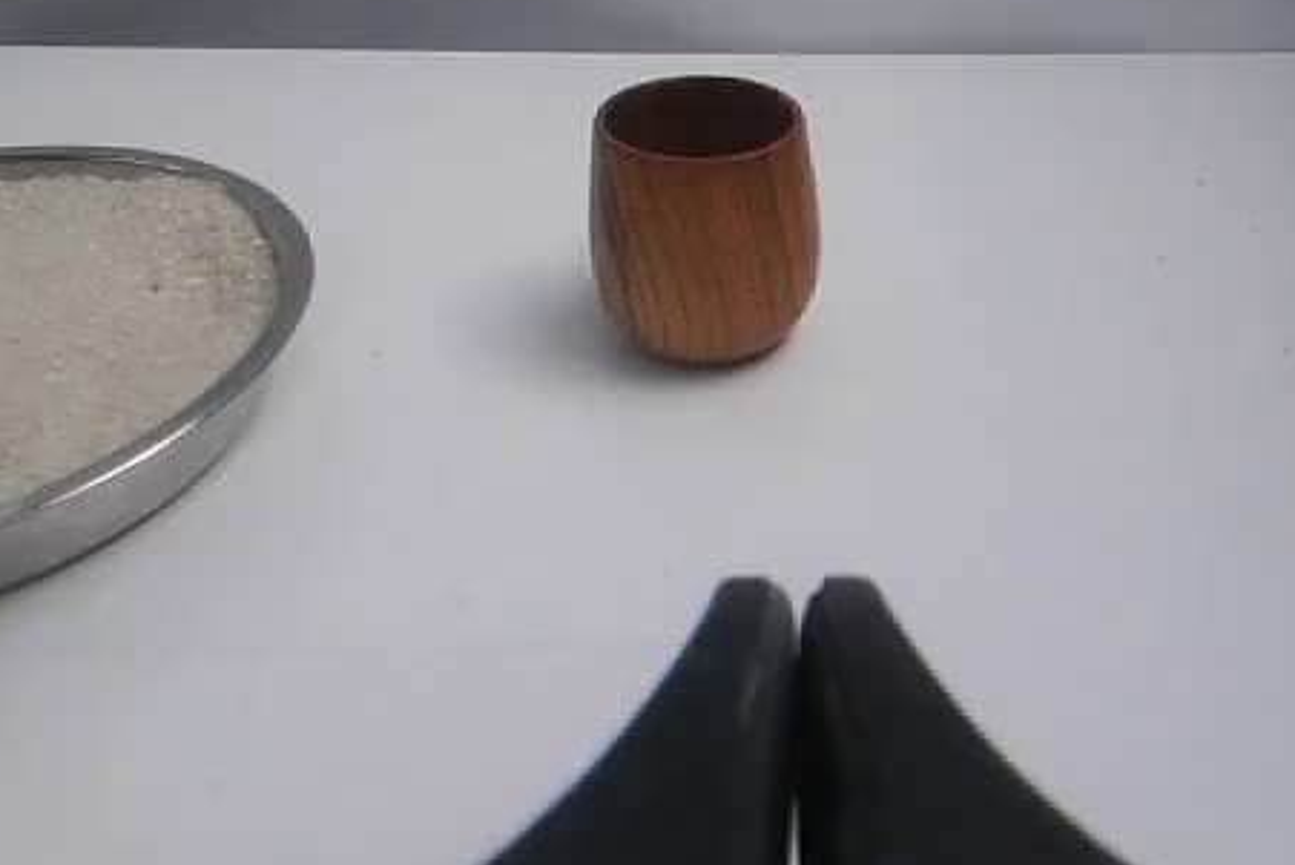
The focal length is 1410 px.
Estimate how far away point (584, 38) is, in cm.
73.5
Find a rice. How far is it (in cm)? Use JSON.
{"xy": [47, 317], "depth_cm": 45.8}
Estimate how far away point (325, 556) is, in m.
0.392
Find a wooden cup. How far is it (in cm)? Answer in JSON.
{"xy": [704, 185], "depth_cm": 41.7}
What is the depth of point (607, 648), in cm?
36.4
